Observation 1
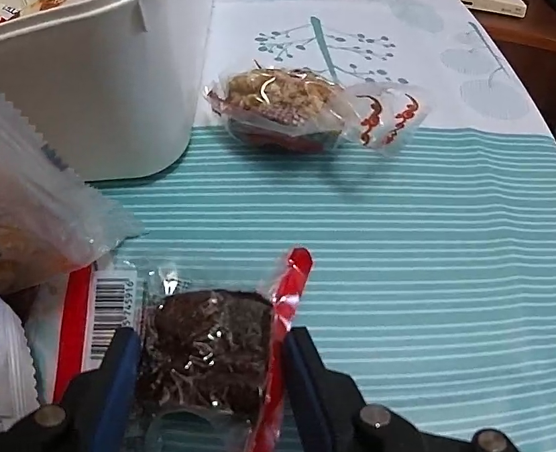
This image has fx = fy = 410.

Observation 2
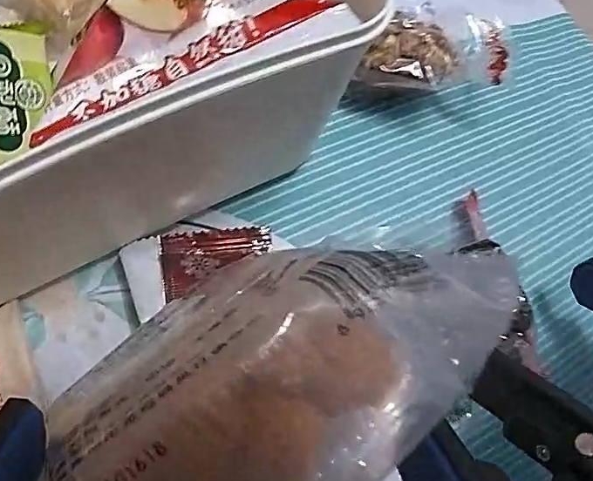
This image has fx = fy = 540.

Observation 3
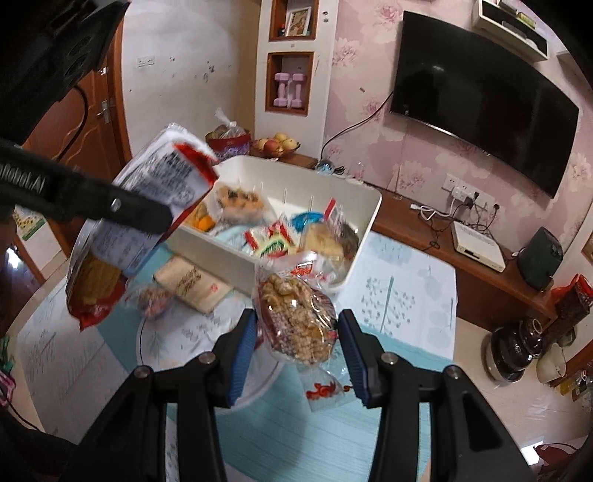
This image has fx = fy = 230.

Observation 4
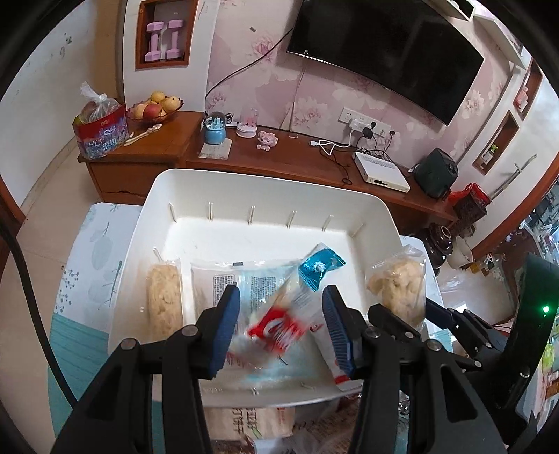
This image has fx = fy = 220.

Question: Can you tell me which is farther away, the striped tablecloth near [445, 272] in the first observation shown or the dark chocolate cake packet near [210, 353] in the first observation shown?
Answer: striped tablecloth

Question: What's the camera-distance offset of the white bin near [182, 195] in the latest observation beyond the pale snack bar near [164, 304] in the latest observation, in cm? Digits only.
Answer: 9.3

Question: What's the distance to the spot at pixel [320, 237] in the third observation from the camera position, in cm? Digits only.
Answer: 34.8

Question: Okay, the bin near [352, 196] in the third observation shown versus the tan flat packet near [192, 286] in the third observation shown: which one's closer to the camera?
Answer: tan flat packet

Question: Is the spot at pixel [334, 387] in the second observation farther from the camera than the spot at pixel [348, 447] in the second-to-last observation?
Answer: No

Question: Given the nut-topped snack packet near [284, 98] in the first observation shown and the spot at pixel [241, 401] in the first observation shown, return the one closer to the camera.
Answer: spot at pixel [241, 401] in the first observation shown

